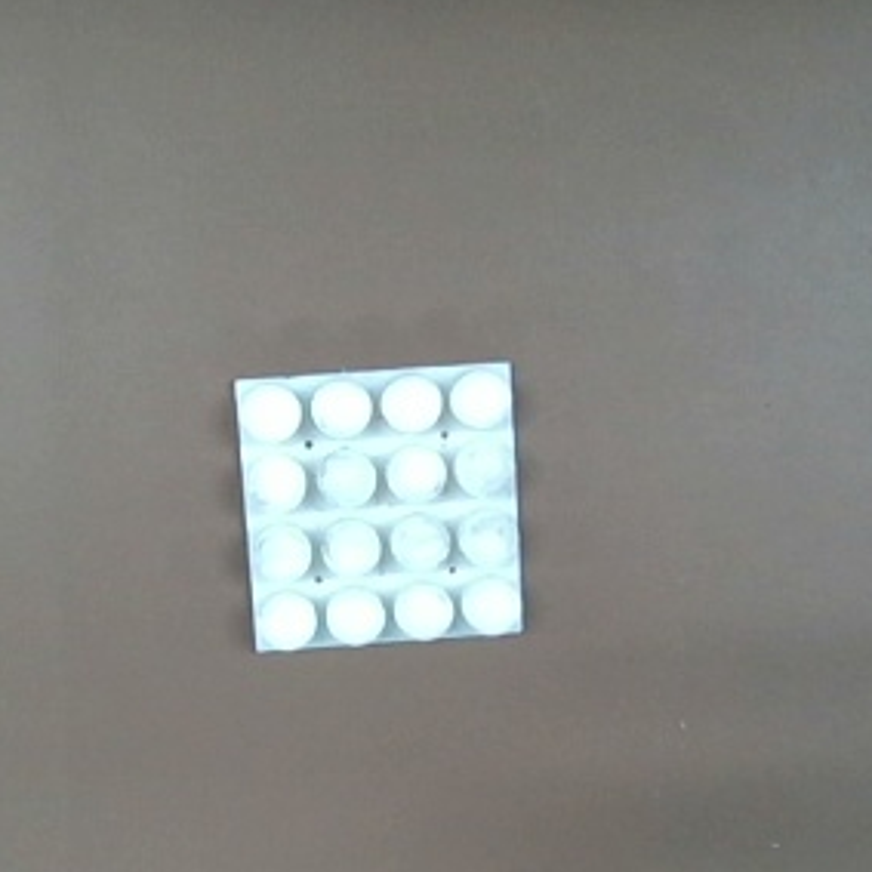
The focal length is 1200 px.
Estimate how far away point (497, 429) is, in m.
0.551
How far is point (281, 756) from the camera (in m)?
0.577
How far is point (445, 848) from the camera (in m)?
0.587
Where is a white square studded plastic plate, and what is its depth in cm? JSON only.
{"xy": [377, 469], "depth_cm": 55.4}
